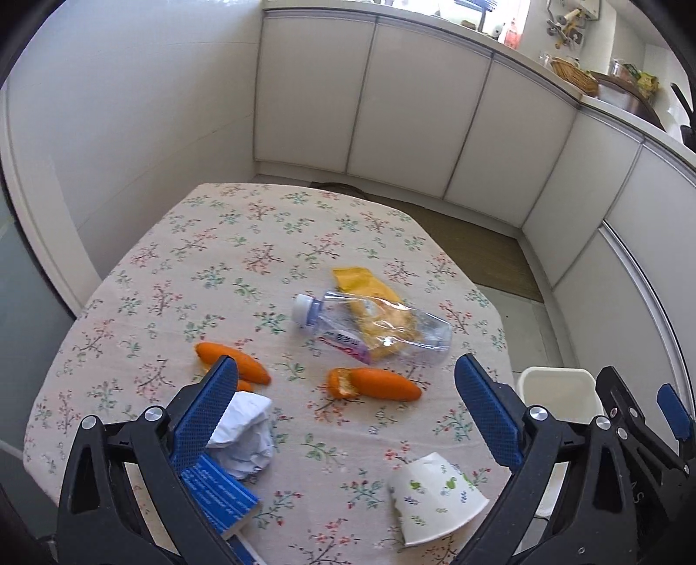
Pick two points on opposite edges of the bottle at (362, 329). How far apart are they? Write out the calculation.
Actual span ≈ 17.9 cm
Edges: (292, 319), (450, 342)
Span in pixels = sqrt((450 - 292)^2 + (342 - 319)^2) = 160 px
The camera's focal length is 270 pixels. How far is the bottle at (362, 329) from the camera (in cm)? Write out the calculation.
Distance from the camera = focal length * actual span / span in pixels = 270 * 17.9 / 160 = 30.2 cm
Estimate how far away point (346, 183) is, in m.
1.060
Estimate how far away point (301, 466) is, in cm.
20.6
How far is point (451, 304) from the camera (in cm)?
37.8
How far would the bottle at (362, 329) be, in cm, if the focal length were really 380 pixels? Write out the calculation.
Distance from the camera = focal length * actual span / span in pixels = 380 * 17.9 / 160 = 42.5 cm
